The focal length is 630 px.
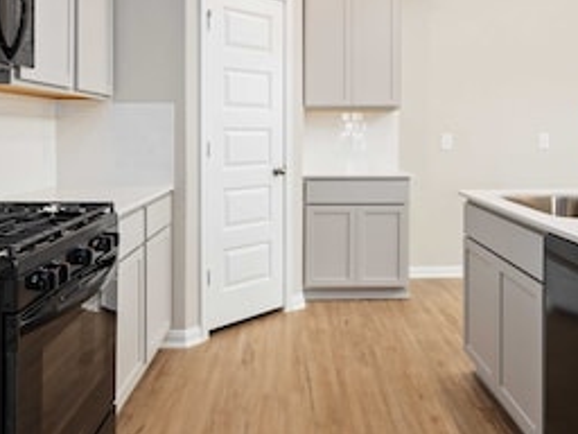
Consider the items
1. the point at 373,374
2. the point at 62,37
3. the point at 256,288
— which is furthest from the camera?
the point at 256,288

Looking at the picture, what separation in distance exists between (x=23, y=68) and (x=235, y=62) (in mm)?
1656

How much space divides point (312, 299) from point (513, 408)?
2214mm

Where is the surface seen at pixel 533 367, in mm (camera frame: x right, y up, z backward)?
(867, -518, -2271)

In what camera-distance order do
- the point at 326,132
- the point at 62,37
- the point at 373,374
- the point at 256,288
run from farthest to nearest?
the point at 326,132 > the point at 256,288 > the point at 373,374 > the point at 62,37

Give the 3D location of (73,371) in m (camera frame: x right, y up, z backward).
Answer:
(-0.59, -0.42, -1.84)

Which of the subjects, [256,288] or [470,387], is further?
[256,288]

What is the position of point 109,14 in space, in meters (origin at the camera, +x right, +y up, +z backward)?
(-0.96, 1.10, -3.36)

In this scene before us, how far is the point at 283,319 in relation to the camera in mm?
4133

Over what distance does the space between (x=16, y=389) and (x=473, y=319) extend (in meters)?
2.11

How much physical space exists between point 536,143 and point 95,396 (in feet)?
14.0

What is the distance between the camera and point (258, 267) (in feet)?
13.4

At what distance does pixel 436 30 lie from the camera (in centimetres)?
508

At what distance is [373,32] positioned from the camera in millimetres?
4612

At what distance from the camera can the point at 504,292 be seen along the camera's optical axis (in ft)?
8.30

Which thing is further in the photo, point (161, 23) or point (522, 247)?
point (161, 23)

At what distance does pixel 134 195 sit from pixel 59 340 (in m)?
1.33

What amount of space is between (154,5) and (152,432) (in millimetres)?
2181

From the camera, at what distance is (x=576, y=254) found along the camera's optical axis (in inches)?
72.9

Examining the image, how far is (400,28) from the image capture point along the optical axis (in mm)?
4714

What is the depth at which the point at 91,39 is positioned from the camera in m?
3.06

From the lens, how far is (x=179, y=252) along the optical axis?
357cm

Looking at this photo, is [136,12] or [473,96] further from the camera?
[473,96]
